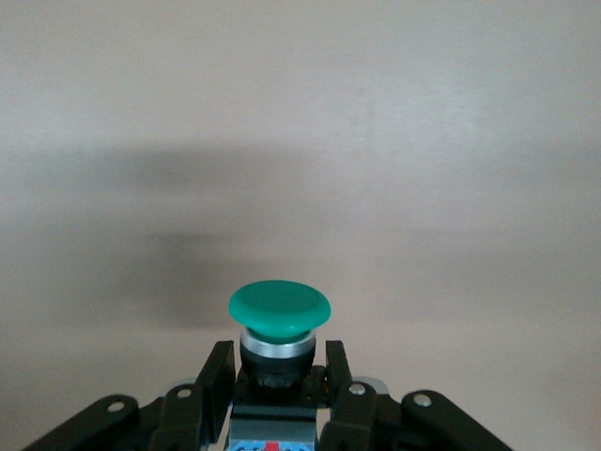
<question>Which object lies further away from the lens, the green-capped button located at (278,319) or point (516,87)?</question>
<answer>point (516,87)</answer>
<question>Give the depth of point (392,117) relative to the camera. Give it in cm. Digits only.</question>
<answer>28</answer>
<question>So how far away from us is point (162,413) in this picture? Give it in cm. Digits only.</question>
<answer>10</answer>
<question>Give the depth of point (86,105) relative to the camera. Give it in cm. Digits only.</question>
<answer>27</answer>
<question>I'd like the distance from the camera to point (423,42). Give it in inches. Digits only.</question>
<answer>10</answer>
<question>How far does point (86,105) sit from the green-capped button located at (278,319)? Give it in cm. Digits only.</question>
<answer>24</answer>
